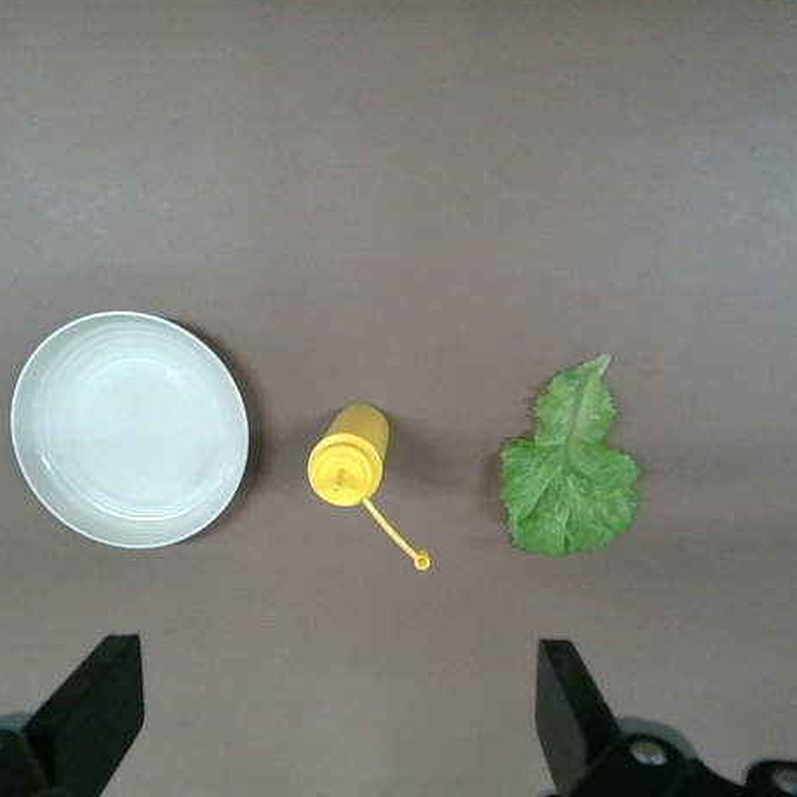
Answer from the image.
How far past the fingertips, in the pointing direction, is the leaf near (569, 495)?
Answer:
0.38 meters
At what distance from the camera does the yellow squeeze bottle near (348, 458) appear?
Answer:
0.42 meters
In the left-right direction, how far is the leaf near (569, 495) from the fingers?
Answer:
Right by 0.16 meters
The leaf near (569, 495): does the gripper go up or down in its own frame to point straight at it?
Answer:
Down
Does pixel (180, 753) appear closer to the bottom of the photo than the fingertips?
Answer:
Yes
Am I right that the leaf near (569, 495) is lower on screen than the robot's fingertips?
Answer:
No
